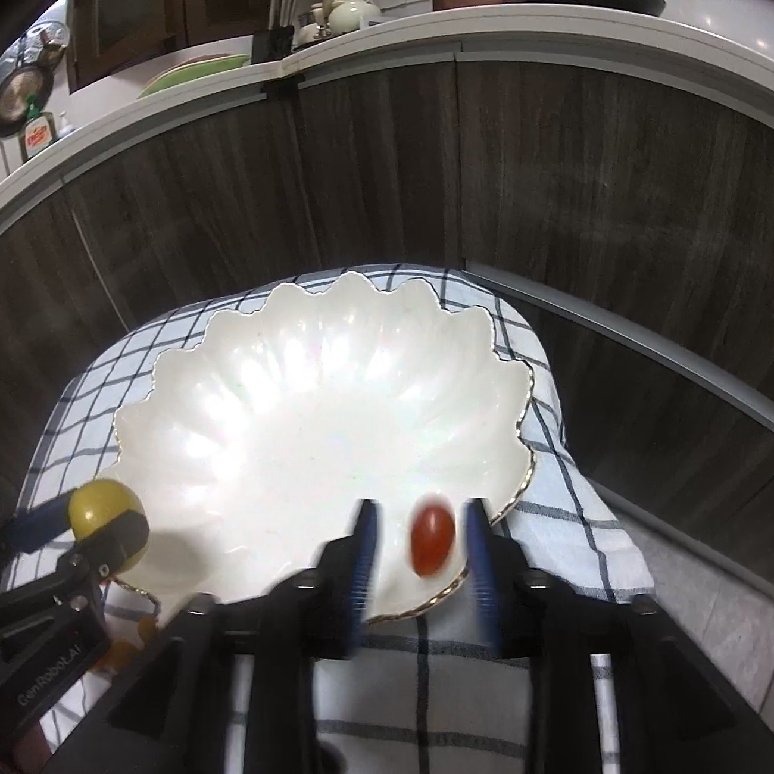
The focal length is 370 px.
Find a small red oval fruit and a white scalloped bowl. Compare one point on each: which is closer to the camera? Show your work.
Small red oval fruit: at (434, 527), depth: about 13.1 cm
White scalloped bowl: at (312, 404), depth: about 28.1 cm
Comparison: 13.1 < 28.1
Answer: small red oval fruit
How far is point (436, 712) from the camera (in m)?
0.14
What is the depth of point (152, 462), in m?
0.21
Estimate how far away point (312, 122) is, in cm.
49.5
